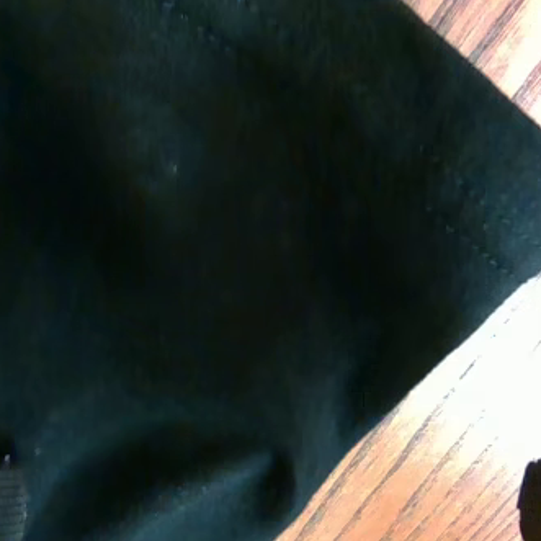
does the dark cloth at 147,221 fall within 4 inches of gripper tips
yes
